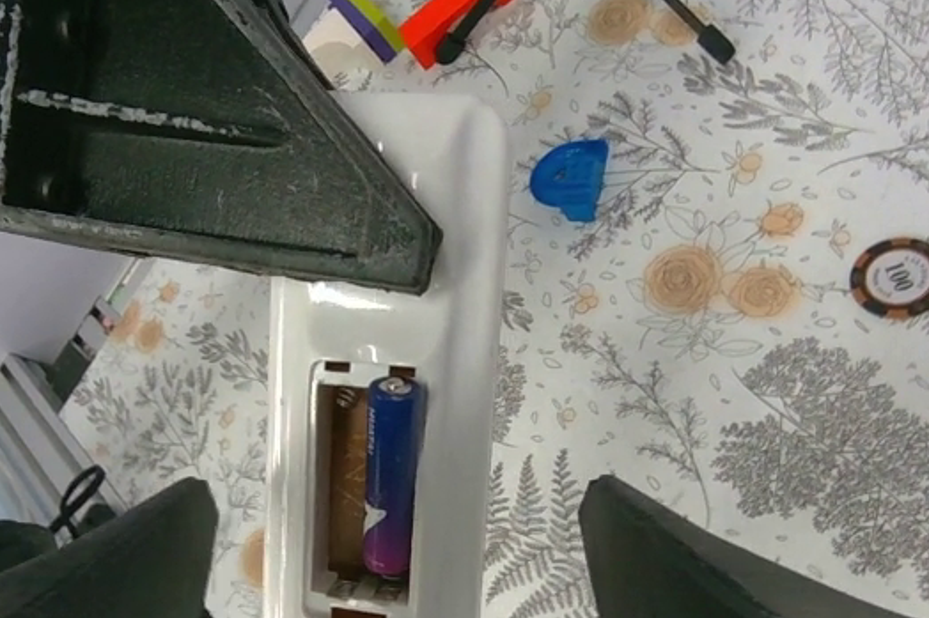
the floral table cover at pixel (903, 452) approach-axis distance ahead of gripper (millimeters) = 116
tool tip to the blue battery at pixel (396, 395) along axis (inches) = 0.6
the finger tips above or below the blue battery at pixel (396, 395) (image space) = below
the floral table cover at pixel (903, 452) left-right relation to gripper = right
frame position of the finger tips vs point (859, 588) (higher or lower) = higher
